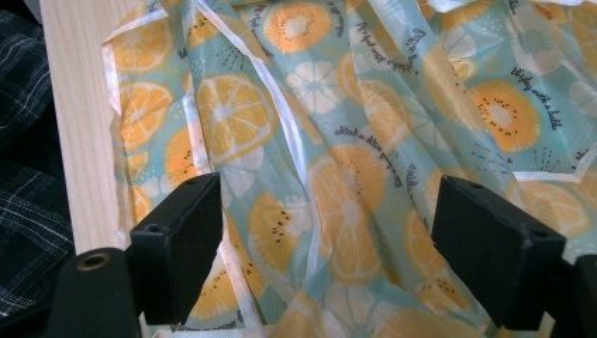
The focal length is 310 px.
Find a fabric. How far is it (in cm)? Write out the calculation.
Location: (306, 96)
Opposite edges: (116, 168), (587, 168)
Apparent span = 587 − 116 = 471 px
Physical span ≈ 26.4 cm
Depth = focal length × physical span / apparent span = 310 × 26.4 / 471 = 17.4 cm
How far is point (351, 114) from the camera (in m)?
0.182
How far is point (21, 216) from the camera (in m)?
0.214
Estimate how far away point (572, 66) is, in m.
0.175
